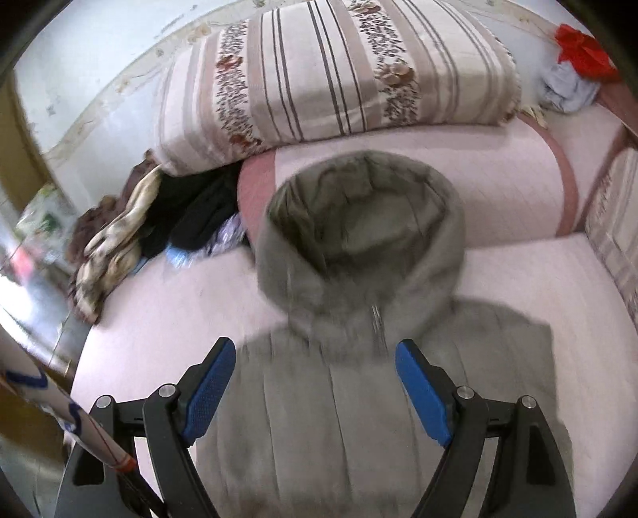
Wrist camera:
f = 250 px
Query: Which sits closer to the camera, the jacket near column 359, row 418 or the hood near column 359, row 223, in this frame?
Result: Should be the jacket.
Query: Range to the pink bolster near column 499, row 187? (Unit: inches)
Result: I'd estimate 13.3 in.
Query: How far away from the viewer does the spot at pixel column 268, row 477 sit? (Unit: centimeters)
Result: Roughly 19.5 cm from the viewpoint.
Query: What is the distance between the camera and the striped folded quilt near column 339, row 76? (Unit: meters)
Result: Depth: 0.292 m.
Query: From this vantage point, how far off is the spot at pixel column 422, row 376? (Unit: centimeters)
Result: It's 8.2 cm away.
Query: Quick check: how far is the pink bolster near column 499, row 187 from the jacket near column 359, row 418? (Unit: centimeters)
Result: The distance is about 44.2 cm.
